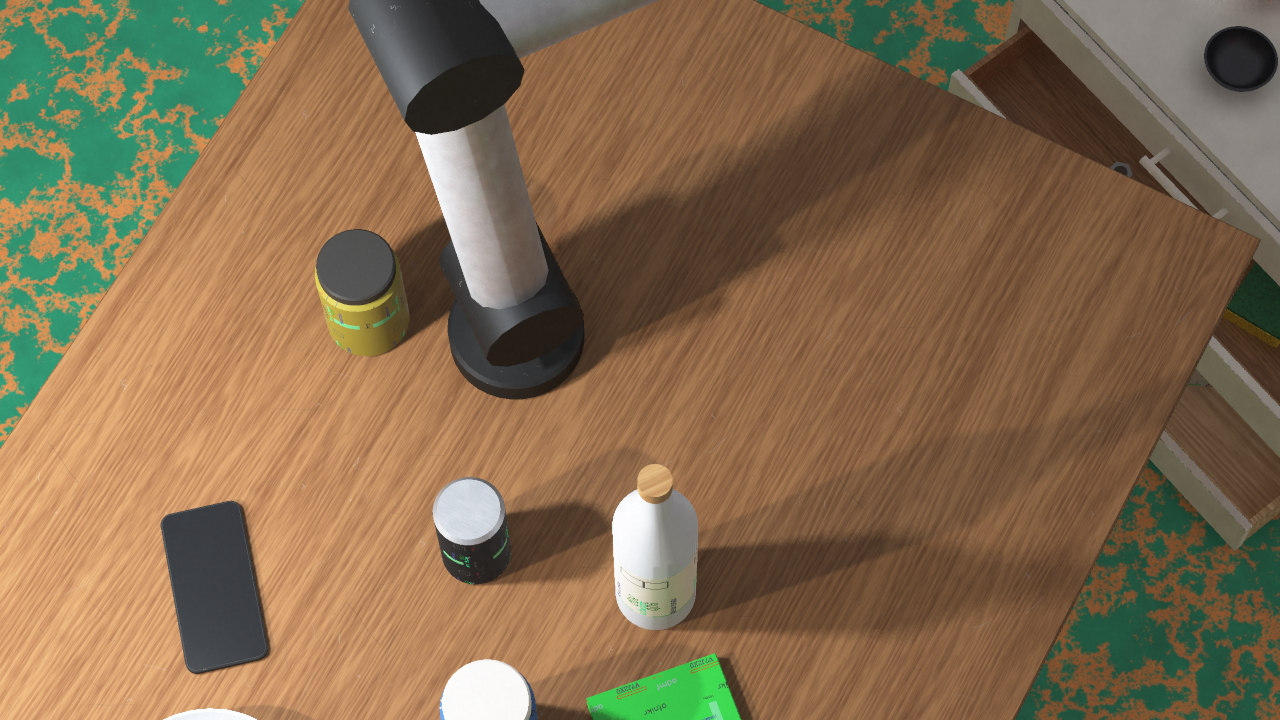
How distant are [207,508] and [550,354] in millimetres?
359

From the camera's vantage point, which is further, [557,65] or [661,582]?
[557,65]

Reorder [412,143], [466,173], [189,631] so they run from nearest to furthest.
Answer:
[466,173] < [189,631] < [412,143]

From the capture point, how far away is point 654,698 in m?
2.614

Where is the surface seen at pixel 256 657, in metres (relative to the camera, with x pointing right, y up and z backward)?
(-0.358, -0.278, -2.638)

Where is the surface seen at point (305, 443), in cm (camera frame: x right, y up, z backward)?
(-32.3, -8.1, -272.9)

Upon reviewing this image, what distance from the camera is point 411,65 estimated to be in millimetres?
2136

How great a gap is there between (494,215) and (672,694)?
1.643 feet

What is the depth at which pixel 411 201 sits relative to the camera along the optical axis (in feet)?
9.282

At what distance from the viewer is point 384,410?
274.2 centimetres

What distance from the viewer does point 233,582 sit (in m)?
2.667

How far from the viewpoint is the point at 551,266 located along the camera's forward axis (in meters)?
2.638

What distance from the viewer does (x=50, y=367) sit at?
143.19 inches

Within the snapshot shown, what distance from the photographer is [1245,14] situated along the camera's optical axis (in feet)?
10.735

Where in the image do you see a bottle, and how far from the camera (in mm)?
(655,552), 2470 mm

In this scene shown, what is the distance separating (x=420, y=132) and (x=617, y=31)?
0.745 meters

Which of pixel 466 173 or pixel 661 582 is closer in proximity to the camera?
pixel 466 173

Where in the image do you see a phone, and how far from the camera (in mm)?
(214,587), 2665 mm

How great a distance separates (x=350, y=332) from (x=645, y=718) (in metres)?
0.466
